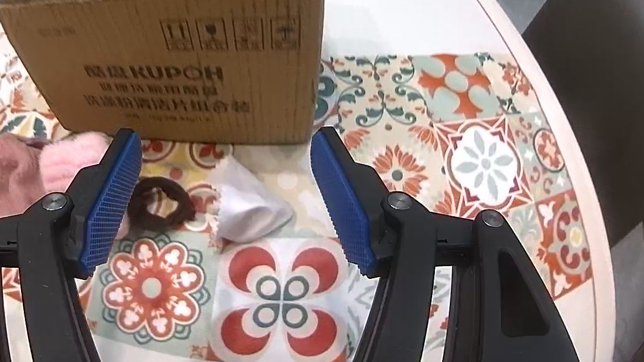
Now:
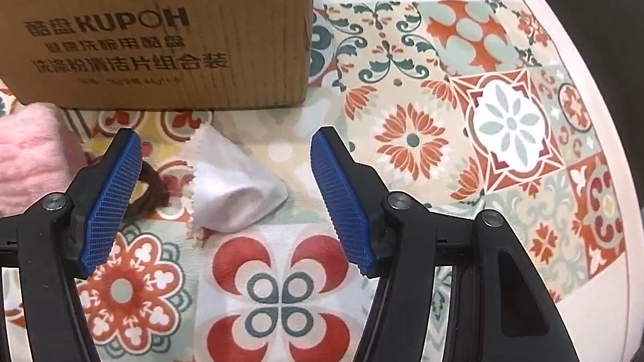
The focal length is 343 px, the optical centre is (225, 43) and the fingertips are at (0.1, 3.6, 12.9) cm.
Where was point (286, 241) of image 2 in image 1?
[289, 251]
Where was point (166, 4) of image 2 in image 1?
[207, 63]
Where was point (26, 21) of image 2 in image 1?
[85, 65]
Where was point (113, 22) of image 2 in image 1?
[162, 73]
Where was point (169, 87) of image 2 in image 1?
[200, 124]
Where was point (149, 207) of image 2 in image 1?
[179, 221]
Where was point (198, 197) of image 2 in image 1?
[222, 212]
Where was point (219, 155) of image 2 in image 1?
[239, 180]
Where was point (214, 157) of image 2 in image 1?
[235, 181]
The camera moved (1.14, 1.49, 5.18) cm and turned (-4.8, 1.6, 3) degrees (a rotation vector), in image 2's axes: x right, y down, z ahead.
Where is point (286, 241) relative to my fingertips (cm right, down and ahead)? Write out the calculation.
In image 1: (289, 251)
Lens distortion: too large to triangulate
Depth ≈ 17.1 cm
Right of the camera ≈ 3.5 cm
Down from the camera ≈ 11.3 cm
From the fingertips = (right, down, depth) - fingertips = (3.5, 11.3, 17.1) - (0.1, 3.6, 12.9) = (3.4, 7.7, 4.2) cm
Would the fingertips close on that exact spot? no
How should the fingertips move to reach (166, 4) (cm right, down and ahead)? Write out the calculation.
In image 1: (207, 63)
Lens distortion: small
With the camera's turn undone = (207, 63) rotated by (4.8, -1.6, -3) degrees = (198, 35)
Shift in x = 198 - 166 = 32 px
Pixels from centre = 198 - 225 = -27 px
Depth = (focal length · move right - pixels from centre · move ahead) / shift = (343 · 1.14 - (-27) · 5.18) / 32 = (391.02 - (-139.86)) / 32 = 530.88 / 32 = 16.6 cm
Right of the camera = (x - centre x) · depth / focal length = (166 - 225) · 16.6 / 343 = -2.9 cm
Down from the camera = (y - centre y) · depth / focal length = (4 - 43) · 16.6 / 343 = -1.9 cm
From the fingertips = (right, down, depth) - fingertips = (-2.9, -1.9, 16.6) - (0.1, 3.6, 12.9) = (-3.0, -5.5, 3.7) cm
Would the fingertips close on that exact spot? no
